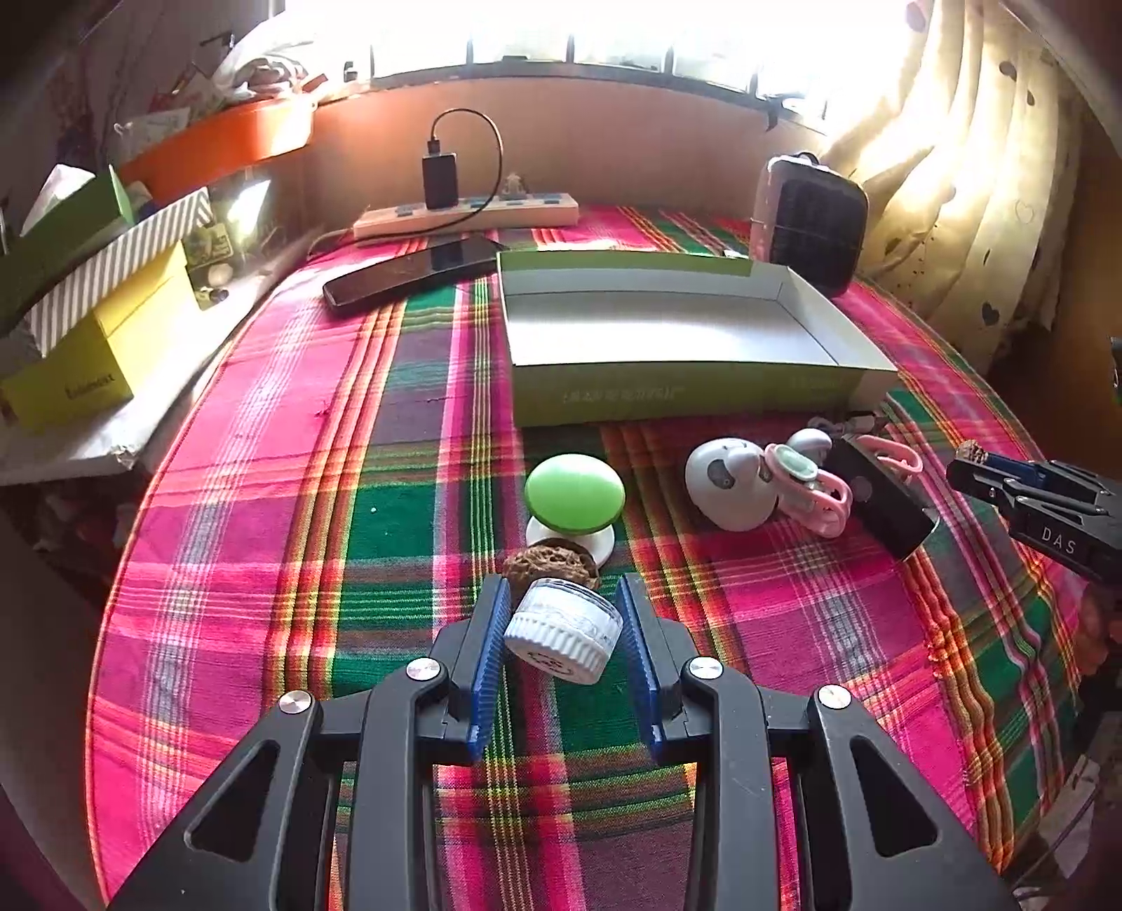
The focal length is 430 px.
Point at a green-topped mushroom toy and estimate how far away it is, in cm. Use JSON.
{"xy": [573, 491], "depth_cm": 14.3}
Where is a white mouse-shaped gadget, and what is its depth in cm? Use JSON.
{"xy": [729, 484], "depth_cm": 16.4}
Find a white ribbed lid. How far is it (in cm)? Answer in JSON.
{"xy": [562, 631], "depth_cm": 9.9}
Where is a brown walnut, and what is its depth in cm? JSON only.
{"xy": [550, 565], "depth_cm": 12.6}
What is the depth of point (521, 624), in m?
0.102
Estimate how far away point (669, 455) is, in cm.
19.7
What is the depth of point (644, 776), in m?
0.109
